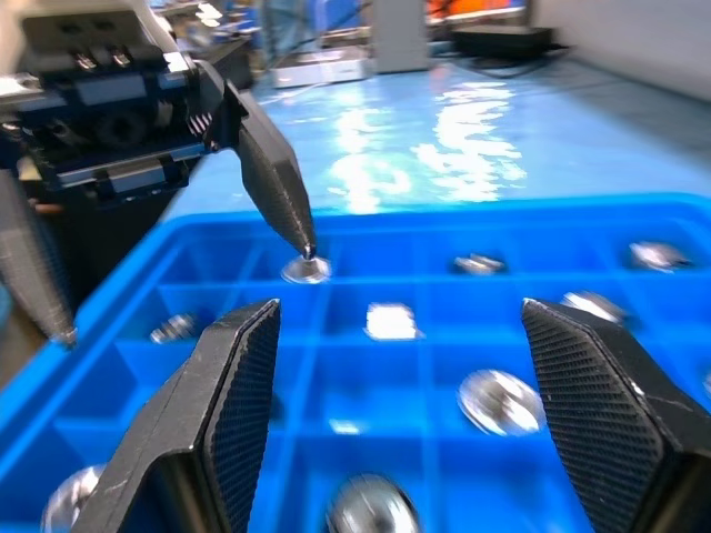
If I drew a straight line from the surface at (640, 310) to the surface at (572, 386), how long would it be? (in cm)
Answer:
About 16.2 centimetres.
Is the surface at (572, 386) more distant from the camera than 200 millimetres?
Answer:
No.
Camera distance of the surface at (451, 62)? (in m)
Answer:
About 0.884 metres.
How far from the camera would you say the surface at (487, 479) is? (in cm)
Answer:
About 16.7 centimetres.
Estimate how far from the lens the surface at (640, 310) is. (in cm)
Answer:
About 21.0 centimetres.
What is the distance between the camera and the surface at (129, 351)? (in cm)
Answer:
About 21.9 centimetres.
